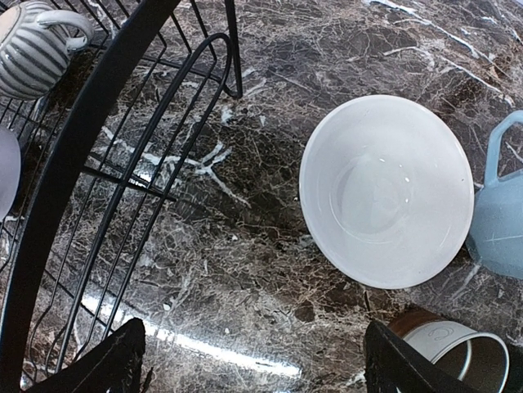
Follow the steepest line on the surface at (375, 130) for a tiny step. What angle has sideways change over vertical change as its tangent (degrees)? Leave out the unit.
48
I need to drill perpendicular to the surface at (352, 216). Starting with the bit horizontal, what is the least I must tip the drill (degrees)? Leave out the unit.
81
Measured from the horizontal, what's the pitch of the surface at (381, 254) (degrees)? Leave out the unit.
69
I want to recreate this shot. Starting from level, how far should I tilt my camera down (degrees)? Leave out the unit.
82
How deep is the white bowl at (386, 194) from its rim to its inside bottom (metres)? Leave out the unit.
0.050
